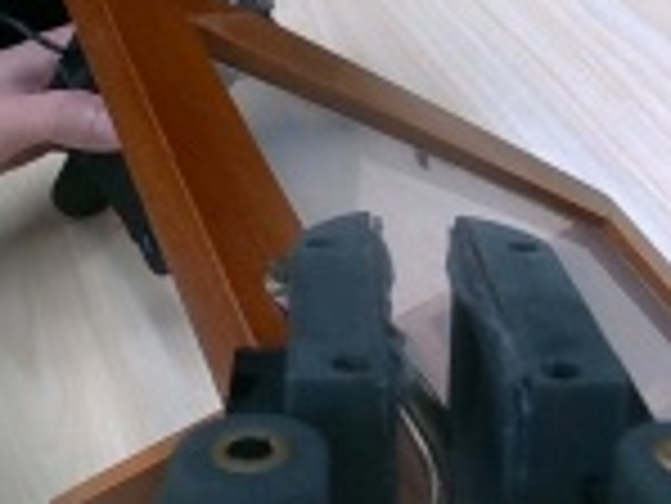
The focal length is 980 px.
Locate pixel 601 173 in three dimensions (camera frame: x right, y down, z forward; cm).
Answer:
(10.8, -3.2, 39.8)

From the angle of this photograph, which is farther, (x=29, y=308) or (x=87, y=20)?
(x=29, y=308)

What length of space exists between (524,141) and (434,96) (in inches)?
2.11

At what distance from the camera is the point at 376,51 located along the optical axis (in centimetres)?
48.2

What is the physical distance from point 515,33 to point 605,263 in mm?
170

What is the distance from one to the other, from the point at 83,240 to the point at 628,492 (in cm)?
41.2

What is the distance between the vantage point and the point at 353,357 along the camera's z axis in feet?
0.279

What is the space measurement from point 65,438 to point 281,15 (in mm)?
255

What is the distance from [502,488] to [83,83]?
0.314 meters

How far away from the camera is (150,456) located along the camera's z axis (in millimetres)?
307

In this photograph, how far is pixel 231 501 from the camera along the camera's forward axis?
6.7 cm

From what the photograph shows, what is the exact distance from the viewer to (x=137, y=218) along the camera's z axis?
0.389 m

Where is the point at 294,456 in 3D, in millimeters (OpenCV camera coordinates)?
(-3, 15, 72)

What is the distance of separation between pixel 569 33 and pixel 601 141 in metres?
0.070

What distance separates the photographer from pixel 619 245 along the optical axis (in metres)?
0.339

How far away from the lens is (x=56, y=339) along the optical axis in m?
0.424

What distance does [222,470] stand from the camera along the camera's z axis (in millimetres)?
70

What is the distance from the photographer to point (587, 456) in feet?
0.263

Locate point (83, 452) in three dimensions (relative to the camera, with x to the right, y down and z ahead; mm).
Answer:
(-99, 79, 384)
